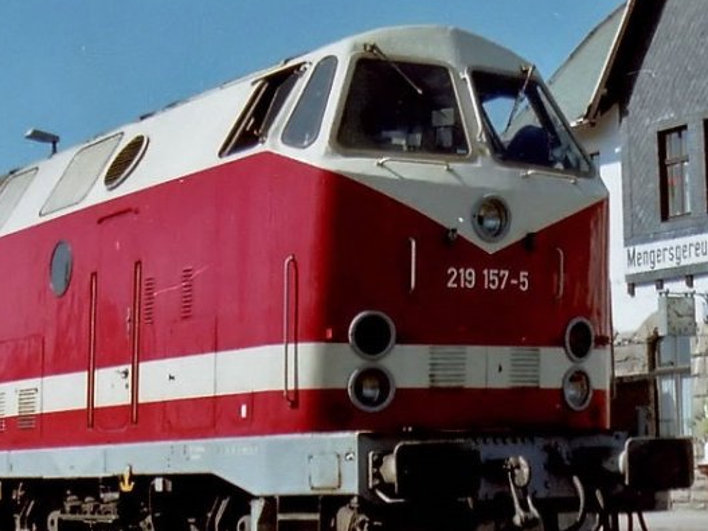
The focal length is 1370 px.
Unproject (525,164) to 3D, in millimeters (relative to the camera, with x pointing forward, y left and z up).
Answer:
(9682, -1212, 711)

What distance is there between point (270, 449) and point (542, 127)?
3.18 m

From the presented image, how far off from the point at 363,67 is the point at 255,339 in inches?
78.7

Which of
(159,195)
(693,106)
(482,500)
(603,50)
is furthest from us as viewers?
(603,50)

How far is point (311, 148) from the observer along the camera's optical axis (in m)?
9.02

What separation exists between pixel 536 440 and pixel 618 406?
15.8 m

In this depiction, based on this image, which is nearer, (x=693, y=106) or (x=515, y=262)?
(x=515, y=262)

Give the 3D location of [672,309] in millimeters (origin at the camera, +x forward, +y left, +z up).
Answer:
(22714, -5247, -731)

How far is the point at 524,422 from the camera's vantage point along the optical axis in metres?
9.38

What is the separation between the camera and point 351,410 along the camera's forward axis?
8710 mm

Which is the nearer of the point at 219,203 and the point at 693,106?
the point at 219,203

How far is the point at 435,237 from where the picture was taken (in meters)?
9.06

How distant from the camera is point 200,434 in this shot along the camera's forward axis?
375 inches

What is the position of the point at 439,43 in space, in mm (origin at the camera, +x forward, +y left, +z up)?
(9832, -616, 1592)

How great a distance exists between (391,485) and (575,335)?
2110 millimetres

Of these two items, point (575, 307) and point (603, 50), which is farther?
point (603, 50)

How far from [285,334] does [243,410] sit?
26.9 inches

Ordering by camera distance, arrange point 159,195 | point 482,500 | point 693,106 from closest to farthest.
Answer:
point 482,500 → point 159,195 → point 693,106

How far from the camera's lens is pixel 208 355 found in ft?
31.3

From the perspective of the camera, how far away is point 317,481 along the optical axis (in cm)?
857

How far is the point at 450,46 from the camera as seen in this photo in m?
9.87

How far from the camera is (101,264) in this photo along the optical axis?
1095cm

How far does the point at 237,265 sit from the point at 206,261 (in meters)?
0.41
